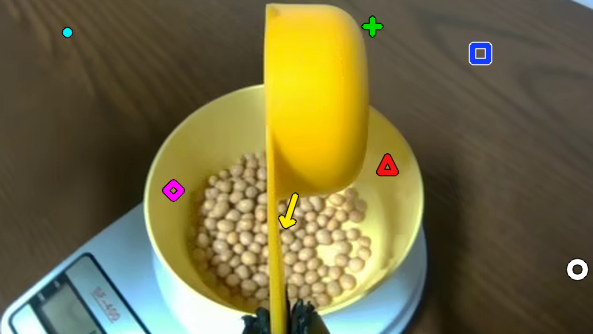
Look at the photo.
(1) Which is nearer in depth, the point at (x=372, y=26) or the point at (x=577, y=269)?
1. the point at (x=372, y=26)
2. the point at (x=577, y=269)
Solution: 2
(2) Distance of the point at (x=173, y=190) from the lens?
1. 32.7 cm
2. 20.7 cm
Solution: 2
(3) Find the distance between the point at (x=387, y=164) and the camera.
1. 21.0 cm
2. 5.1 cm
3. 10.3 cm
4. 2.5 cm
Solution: 1
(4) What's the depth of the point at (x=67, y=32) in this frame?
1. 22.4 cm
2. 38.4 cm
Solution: 2
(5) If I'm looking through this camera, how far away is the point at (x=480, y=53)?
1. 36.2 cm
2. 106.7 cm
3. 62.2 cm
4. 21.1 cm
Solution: 1
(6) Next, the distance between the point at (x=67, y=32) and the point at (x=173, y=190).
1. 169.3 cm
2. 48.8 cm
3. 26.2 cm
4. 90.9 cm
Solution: 3
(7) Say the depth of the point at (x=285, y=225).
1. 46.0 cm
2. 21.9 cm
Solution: 2
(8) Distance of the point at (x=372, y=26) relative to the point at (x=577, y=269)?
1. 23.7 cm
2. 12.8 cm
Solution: 1
